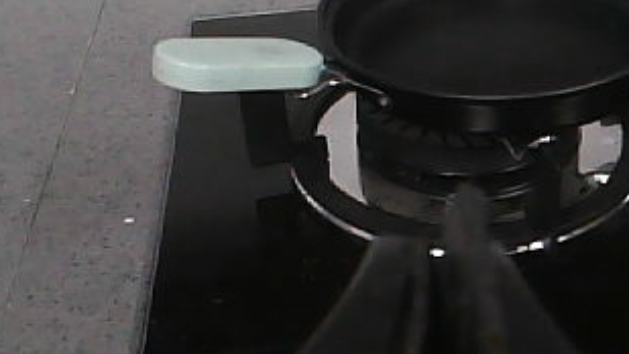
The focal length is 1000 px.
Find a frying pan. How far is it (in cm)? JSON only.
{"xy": [497, 27], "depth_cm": 49.5}
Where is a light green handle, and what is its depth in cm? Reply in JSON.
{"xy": [204, 66], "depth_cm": 35.6}
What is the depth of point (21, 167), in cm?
50.3
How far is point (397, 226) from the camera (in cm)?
43.3
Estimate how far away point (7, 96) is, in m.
0.564
